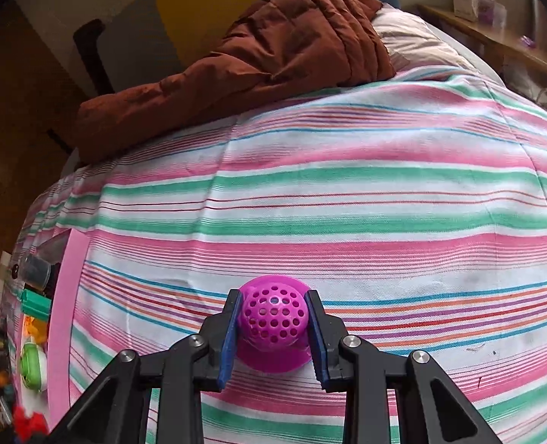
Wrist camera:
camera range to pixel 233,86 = 22.4 cm
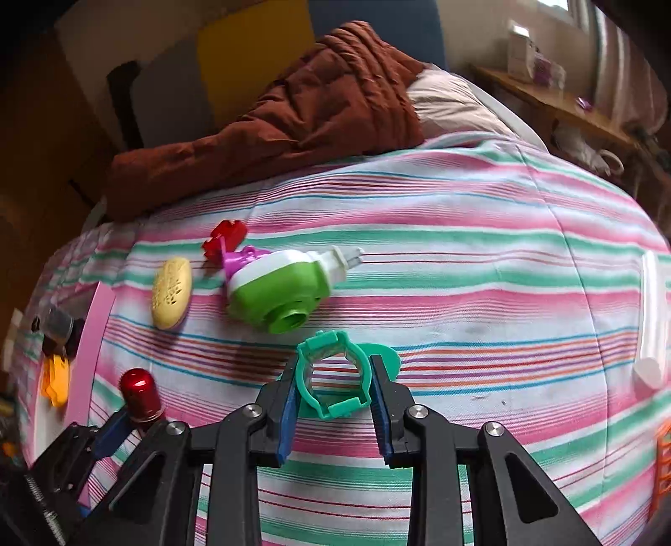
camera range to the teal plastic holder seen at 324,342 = 10.8 cm
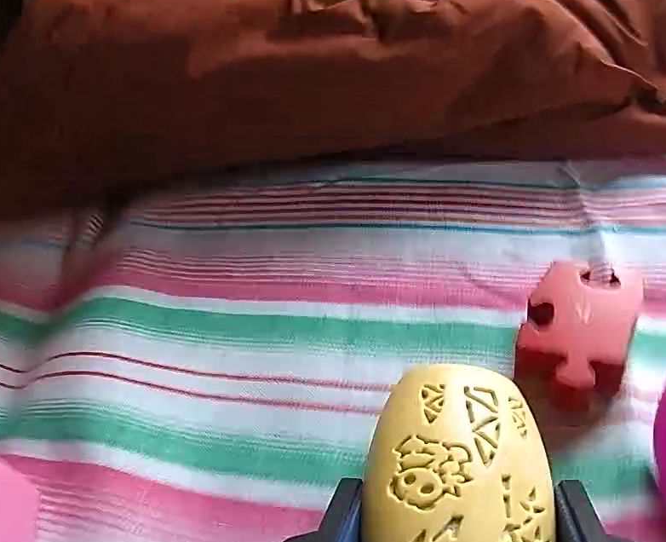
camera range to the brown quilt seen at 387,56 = 18.8 cm
